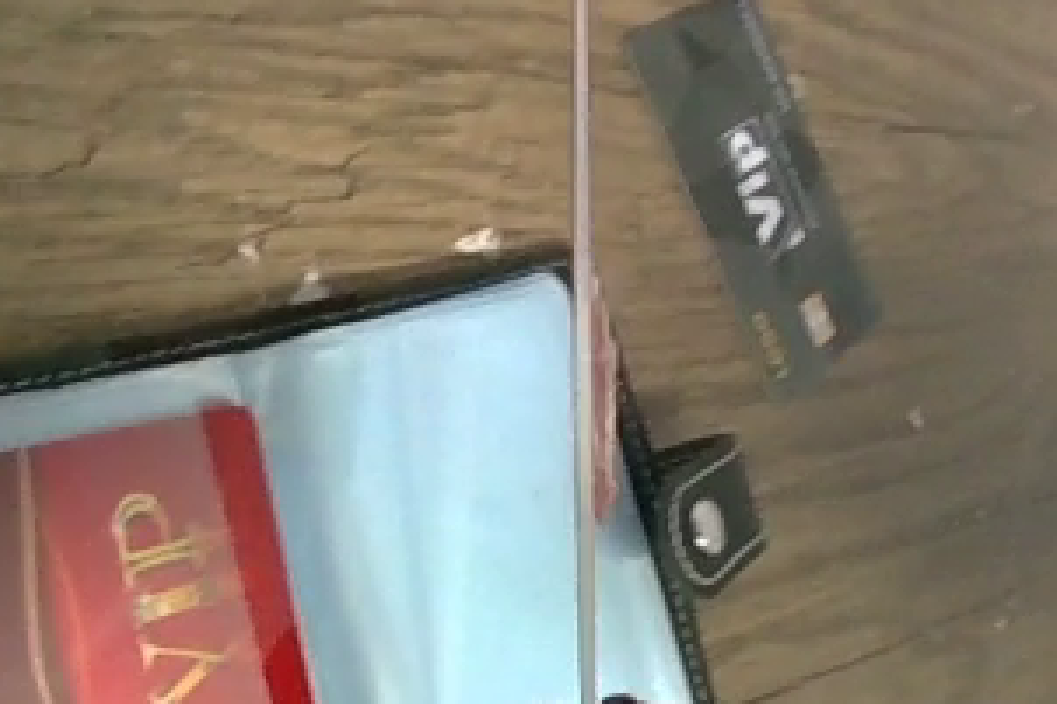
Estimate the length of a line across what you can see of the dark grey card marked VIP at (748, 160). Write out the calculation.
True size ≈ 8.6 cm
Edges: (684, 8), (833, 359)
Size in the image = √((833 − 684)² + (359 − 8)²) = 381 px
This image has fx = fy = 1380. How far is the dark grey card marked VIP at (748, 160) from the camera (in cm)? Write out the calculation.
Depth = focal length × true size ÷ size in the image = 1380 × 8.6 ÷ 381 = 31.1 cm
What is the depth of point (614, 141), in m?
0.27
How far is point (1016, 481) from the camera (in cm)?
36.5
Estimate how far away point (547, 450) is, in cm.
22.7
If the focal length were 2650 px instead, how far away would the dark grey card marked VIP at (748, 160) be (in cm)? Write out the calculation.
Depth = focal length × true size ÷ size in the image = 2650 × 8.6 ÷ 381 = 59.8 cm
